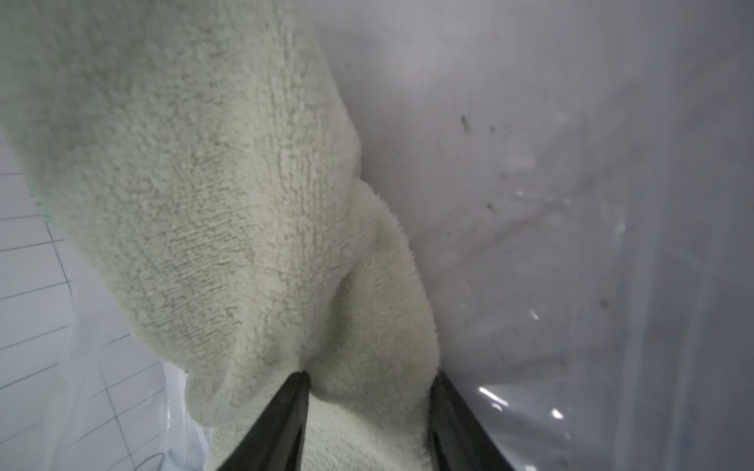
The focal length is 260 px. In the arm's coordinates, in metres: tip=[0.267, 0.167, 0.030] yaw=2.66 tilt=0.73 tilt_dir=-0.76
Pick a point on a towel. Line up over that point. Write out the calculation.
Towel: pixel (182, 136)
Going straight down, the gripper lands at: (370, 386)
Offset right in the image ≈ -0.030 m
Offset up in the image ≈ 0.078 m
Image right, in the arm's axes = (cos(yaw), sin(yaw)) = (cos(2.66), sin(2.66)) = (-0.886, 0.463)
Image up, in the arm's axes = (-sin(yaw), cos(yaw)) = (-0.463, -0.886)
Move = offset right * image right + offset up * image up = -0.030 * (-0.886, 0.463) + 0.078 * (-0.463, -0.886) = (-0.010, -0.083) m
New position = tip + move = (0.267, 0.167) + (-0.010, -0.083) = (0.257, 0.084) m
Length of the move = sqrt((-0.010)^2 + (-0.083)^2) = 0.084 m
Lined up before the move (within 0.02 m)? 0.084 >= 0.02, so no
